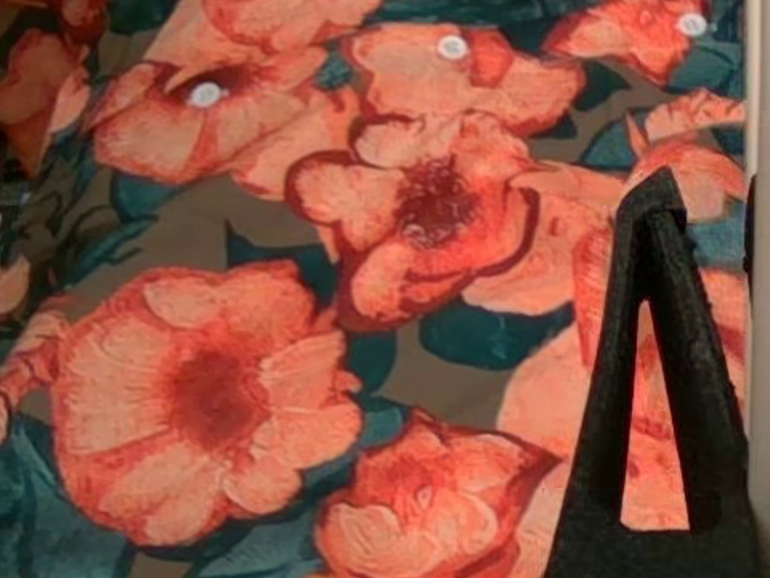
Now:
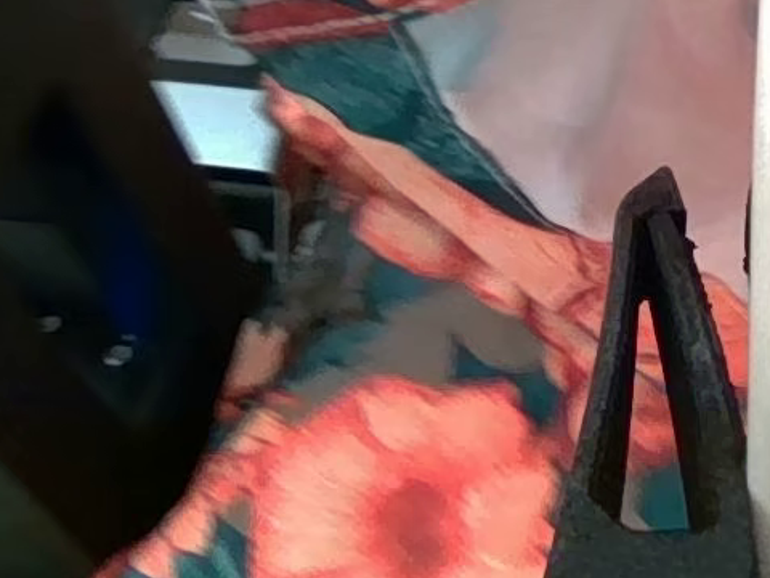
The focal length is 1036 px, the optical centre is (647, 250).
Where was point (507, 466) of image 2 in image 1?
[295, 333]
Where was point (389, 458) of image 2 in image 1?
[179, 335]
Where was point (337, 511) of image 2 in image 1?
[135, 388]
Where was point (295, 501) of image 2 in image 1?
[91, 385]
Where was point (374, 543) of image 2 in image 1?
[175, 412]
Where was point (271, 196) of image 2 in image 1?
out of view
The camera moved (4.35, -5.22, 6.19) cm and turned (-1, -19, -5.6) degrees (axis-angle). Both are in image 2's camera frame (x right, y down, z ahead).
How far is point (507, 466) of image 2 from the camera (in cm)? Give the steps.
In image 1: (295, 333)
Lens distortion: small
Corrected for the turn = (295, 333) rotated by (1, 19, 5.6) degrees = (646, 294)
Disparity in y = 294 - 466 = -172 px
Pixels from centre = 294 - 250 = 44 px
Depth = (focal length * move down - pixels from centre * move ahead) / disparity = (1036 * (-5.22) - 44 * 6.19) / (-172) = (-5407.92 - 272.36) / (-172) = -5680.28 / (-172) = 33.0 cm
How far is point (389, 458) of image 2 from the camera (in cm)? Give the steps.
In image 1: (179, 335)
Lens distortion: small
Corrected for the turn = (179, 335) rotated by (1, 19, 5.6) degrees = (546, 284)
Disparity in y = 284 - 458 = -174 px
Pixels from centre = 284 - 250 = 34 px
Depth = (focal length * move down - pixels from centre * move ahead) / disparity = (1036 * (-5.22) - 34 * 6.19) / (-174) = (-5407.92 - 210.46) / (-174) = -5618.38 / (-174) = 32.3 cm
